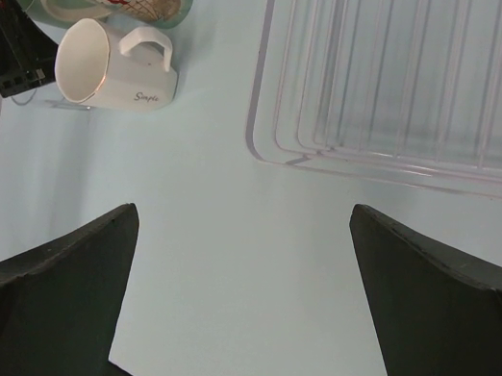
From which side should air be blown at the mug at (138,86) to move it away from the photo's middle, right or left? Right
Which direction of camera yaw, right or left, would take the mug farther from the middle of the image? Right
